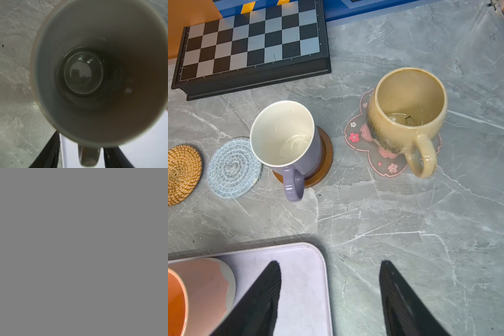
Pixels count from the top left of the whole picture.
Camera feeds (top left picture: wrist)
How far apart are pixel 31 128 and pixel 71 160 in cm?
9.2

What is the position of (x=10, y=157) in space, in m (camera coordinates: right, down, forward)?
(-0.131, 0.123, 0.165)

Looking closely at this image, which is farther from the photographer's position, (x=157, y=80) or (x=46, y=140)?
(x=46, y=140)

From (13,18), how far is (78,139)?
191mm

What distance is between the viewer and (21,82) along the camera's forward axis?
15.5cm

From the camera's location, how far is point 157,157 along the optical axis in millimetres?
197

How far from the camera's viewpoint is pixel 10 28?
14.6 centimetres

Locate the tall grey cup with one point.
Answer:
[95, 72]

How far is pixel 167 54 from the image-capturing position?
5.5 cm

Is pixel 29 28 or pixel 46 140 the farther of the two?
pixel 46 140

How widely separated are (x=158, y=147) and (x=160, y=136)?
0.067ft

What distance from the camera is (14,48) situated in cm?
14.9

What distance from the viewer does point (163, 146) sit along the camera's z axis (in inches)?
7.73

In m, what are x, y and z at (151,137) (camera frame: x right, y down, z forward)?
(0.132, 0.098, 0.191)

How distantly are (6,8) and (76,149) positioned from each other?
0.251 meters

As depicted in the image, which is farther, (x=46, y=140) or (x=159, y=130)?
(x=159, y=130)

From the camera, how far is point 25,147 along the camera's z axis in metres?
0.166

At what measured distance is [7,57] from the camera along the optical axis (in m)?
0.149
